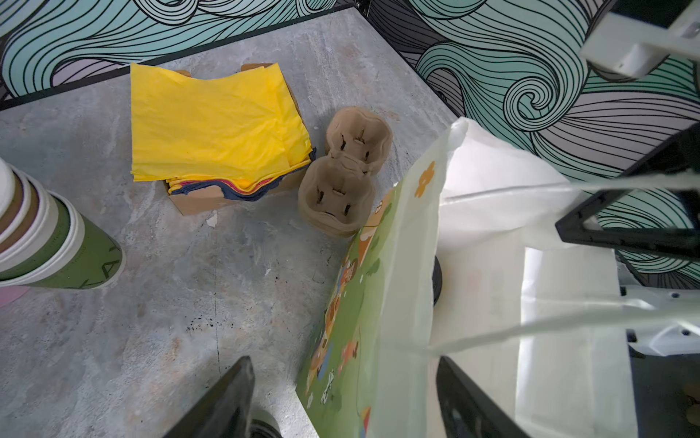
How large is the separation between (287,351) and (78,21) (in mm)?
573

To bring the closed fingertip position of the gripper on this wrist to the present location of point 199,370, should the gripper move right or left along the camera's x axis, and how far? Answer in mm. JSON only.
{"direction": "left", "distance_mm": 182}

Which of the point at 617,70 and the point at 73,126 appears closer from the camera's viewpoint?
the point at 617,70

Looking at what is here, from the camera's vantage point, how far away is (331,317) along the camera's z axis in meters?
0.250

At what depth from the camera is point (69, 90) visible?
0.418 metres

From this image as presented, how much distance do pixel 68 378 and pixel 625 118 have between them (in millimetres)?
916

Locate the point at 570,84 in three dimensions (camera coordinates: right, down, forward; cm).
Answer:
(44.0, -25.6, 47.9)

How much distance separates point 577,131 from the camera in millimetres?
509

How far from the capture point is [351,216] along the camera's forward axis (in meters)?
0.375

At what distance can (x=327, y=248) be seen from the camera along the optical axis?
398mm

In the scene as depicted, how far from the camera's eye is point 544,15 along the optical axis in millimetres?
457

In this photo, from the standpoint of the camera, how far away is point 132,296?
319 mm

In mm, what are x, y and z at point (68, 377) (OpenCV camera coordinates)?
(-317, 164, 279)

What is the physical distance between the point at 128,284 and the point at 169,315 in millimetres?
67

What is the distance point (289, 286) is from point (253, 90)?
32.0cm

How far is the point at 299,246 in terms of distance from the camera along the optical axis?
39.0 cm

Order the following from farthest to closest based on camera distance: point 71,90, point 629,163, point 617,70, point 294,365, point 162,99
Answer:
point 629,163, point 71,90, point 162,99, point 294,365, point 617,70

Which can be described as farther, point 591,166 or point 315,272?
point 591,166

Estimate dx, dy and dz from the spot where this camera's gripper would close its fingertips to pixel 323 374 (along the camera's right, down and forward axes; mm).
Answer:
(-18, 64, 103)

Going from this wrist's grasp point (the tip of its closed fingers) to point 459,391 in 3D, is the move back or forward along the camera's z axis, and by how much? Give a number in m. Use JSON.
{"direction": "back", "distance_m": 0.020}

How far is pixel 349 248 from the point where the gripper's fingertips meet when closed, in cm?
27.4

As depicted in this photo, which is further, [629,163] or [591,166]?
[591,166]

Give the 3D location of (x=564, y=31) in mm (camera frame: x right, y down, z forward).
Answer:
(402, -329, 449)

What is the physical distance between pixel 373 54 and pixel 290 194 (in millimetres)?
422

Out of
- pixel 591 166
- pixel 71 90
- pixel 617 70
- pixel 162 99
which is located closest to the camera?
pixel 617 70

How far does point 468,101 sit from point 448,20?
178 millimetres

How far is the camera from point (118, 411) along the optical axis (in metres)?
0.278
